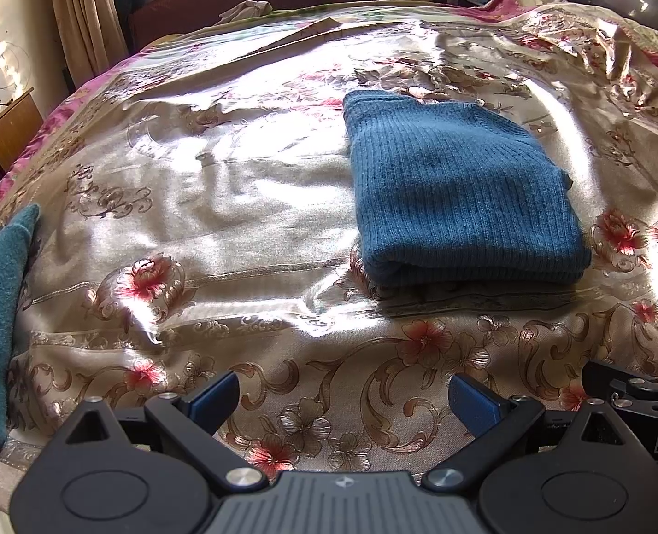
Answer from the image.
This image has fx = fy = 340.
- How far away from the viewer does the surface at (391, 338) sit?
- About 18.2 cm from the camera.
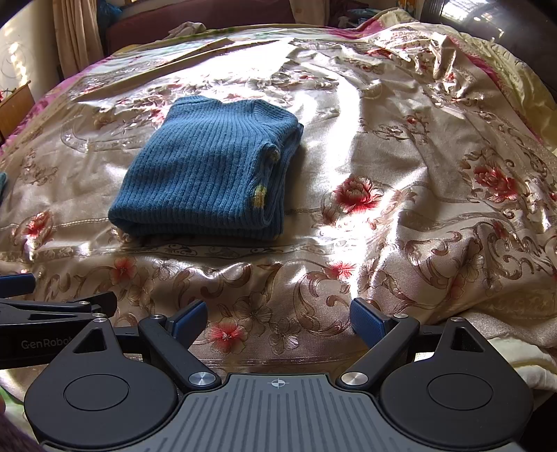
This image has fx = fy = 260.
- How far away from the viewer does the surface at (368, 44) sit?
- About 68.8 cm from the camera.
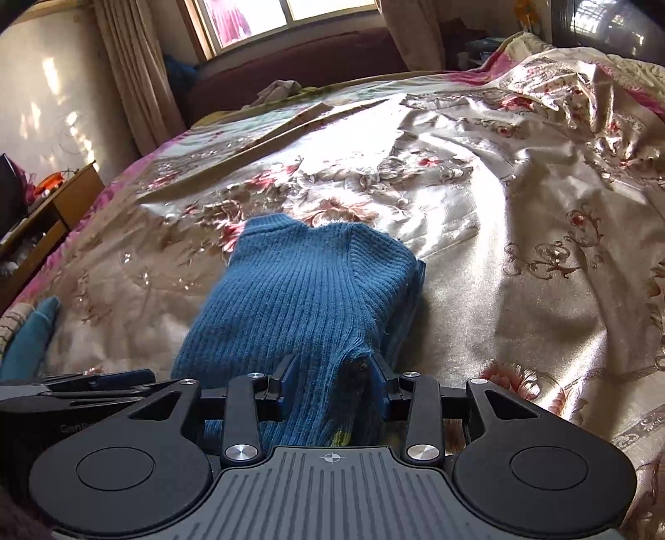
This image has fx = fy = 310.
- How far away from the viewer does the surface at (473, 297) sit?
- About 23.3 cm from the camera.
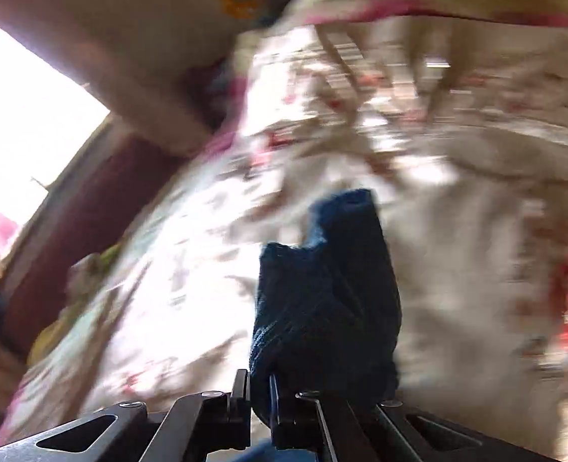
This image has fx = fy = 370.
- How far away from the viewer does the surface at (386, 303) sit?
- About 12.8 cm from the camera.
